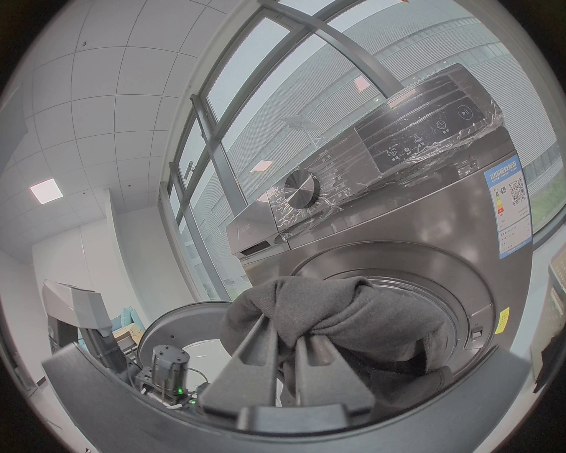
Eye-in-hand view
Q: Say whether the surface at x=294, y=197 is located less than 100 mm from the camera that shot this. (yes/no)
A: no
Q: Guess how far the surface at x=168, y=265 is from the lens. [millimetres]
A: Close to 2957 mm.
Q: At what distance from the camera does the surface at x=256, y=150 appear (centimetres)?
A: Looks like 129.6 cm.
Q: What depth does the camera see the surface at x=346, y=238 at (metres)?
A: Roughly 0.214 m.
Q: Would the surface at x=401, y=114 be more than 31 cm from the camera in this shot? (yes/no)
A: no
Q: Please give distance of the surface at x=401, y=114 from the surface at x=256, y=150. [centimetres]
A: Around 135.1 cm, point to point.
